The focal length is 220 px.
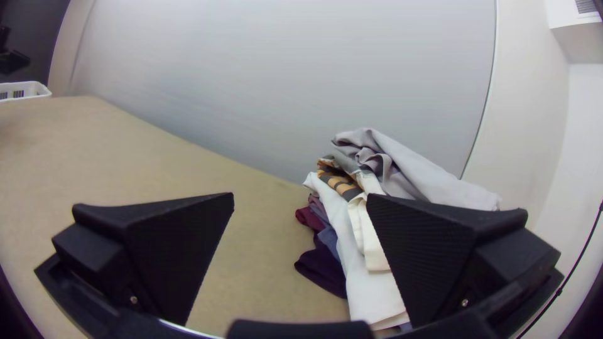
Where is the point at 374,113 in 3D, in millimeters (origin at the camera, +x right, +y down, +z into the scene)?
(206, -86, 590)

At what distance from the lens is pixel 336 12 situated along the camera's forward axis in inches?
20.99

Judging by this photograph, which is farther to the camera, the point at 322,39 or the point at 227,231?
the point at 322,39

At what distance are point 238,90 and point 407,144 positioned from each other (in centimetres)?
53.0

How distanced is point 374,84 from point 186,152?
540 mm

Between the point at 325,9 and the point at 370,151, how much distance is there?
454mm

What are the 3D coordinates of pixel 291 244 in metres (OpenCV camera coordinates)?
(-0.016, 0.158, 0.312)

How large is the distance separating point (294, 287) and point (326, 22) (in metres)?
0.617

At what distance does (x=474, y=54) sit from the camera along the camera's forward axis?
534 millimetres

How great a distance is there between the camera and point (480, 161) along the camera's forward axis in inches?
22.46

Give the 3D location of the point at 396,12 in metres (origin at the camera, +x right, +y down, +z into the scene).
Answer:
(0.287, -0.398, 0.521)

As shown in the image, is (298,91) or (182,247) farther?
(298,91)

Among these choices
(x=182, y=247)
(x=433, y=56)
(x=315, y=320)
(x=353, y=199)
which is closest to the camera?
(x=182, y=247)

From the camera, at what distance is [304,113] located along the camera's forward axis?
597 millimetres

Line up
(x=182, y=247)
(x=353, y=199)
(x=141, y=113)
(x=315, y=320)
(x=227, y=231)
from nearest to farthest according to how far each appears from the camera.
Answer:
1. (x=182, y=247)
2. (x=315, y=320)
3. (x=353, y=199)
4. (x=227, y=231)
5. (x=141, y=113)

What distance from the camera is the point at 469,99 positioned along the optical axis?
572 millimetres

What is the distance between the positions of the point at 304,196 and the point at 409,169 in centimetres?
30.6

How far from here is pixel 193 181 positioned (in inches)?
15.07

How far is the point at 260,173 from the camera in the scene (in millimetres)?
556

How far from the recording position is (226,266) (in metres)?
0.220

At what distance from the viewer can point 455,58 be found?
544mm

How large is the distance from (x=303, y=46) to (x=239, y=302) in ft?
1.935

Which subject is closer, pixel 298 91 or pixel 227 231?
pixel 227 231
